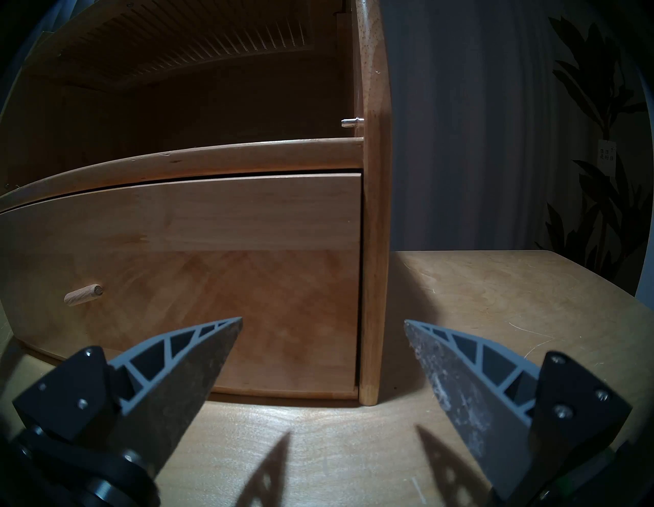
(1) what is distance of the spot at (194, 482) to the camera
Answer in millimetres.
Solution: Around 109 millimetres.
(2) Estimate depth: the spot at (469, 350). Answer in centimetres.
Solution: It's about 7.8 centimetres away.
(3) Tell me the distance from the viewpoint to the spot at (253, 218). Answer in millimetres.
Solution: I'd say 125 millimetres.
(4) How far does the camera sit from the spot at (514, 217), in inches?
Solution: 40.0 inches from the camera.
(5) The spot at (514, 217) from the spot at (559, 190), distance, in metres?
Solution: Somewhere around 0.288 metres.
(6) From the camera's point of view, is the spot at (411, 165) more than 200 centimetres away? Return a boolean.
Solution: False
